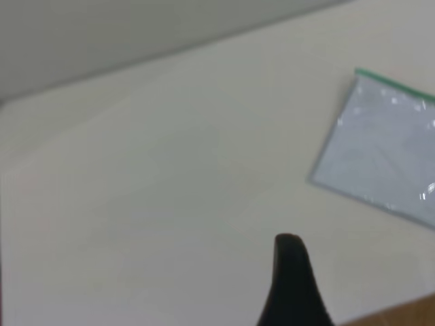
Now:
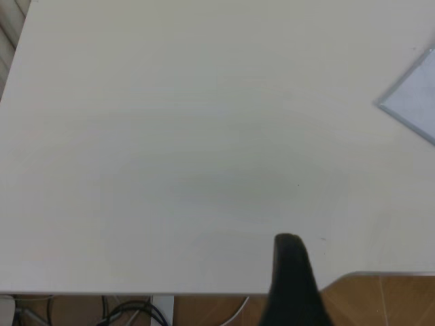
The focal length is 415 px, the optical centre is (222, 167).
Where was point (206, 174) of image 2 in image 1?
[194, 286]
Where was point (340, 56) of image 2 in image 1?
[267, 149]
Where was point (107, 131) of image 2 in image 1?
[101, 275]
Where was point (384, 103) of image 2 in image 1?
[312, 179]
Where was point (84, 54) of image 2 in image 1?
[61, 212]
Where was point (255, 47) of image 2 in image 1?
[198, 161]
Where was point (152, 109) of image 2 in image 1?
[132, 243]
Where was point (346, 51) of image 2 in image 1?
[271, 143]
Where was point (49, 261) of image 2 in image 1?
out of view
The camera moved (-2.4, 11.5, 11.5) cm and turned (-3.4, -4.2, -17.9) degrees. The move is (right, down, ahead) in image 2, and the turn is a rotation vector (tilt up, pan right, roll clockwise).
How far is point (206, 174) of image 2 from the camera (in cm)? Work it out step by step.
In image 1: (194, 286)
Lens distortion: small
With the camera's turn undone = (194, 286) rotated by (3.4, 4.2, 17.9) degrees = (193, 250)
Parallax in y = 250 - 174 = 76 px
Pixels from centre = 250 - 167 = 83 px
Depth = (focal length * move down - pixels from centre * move ahead) / parallax = (415 * 11.5 - 83 * 11.5) / 76 = (4772.5 - 954.5) / 76 = 3818 / 76 = 50.2 cm
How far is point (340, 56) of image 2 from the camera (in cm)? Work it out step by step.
In image 1: (267, 149)
Lens distortion: small
With the camera's turn undone = (267, 149) rotated by (3.4, 4.2, 17.9) degrees = (305, 144)
Parallax in y = 144 - 56 = 88 px
Pixels from centre = 144 - 167 = -23 px
Depth = (focal length * move down - pixels from centre * move ahead) / parallax = (415 * 11.5 - (-23) * 11.5) / 88 = (4772.5 - (-264.5)) / 88 = 5037 / 88 = 57.2 cm
